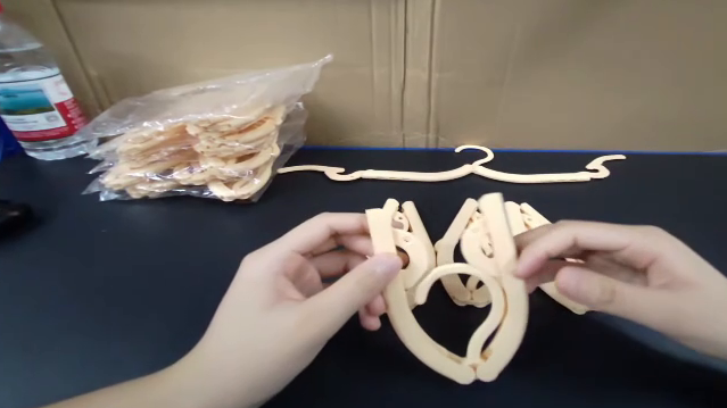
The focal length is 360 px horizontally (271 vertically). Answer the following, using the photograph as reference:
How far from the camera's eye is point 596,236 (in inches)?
7.47

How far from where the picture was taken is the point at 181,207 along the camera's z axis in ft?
1.315

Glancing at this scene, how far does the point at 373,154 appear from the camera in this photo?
498 millimetres

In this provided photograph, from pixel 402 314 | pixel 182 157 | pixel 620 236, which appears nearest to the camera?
pixel 620 236

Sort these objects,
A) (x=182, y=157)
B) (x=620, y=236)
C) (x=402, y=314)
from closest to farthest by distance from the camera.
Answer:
(x=620, y=236) < (x=402, y=314) < (x=182, y=157)

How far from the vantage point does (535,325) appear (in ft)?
0.871

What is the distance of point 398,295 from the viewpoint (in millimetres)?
219

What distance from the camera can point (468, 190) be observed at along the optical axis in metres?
0.416

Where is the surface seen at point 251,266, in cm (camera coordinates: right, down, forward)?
(-5.4, 3.8, 20.7)

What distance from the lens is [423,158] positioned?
1.573 ft

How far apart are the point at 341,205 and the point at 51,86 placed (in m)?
0.352

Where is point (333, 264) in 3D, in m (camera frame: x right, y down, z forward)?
(-0.016, 0.045, 0.240)

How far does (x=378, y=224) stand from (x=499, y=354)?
0.372 ft

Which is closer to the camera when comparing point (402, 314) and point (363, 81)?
point (402, 314)

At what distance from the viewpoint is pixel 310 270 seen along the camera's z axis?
0.238 meters

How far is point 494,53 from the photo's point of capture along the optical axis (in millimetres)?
346

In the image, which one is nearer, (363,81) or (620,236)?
(620,236)

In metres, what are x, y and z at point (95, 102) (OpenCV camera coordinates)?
(-0.336, -0.172, 0.475)

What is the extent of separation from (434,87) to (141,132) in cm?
30.1

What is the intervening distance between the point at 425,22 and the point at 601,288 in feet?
1.150

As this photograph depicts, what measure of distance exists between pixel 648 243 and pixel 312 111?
0.402m

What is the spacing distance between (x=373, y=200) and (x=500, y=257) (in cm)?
21.5
